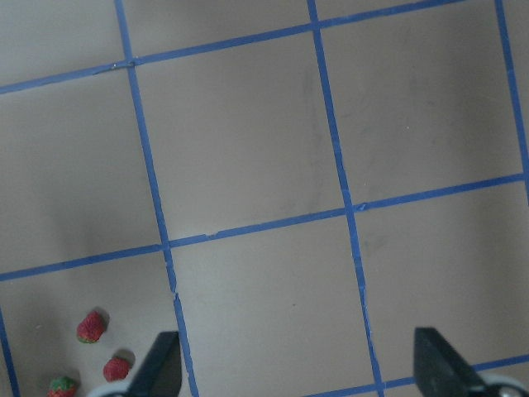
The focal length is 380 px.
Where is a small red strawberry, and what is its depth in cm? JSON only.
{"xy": [92, 327], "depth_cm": 48.1}
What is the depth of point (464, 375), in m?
0.111
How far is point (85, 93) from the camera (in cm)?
49.0
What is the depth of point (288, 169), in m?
0.496
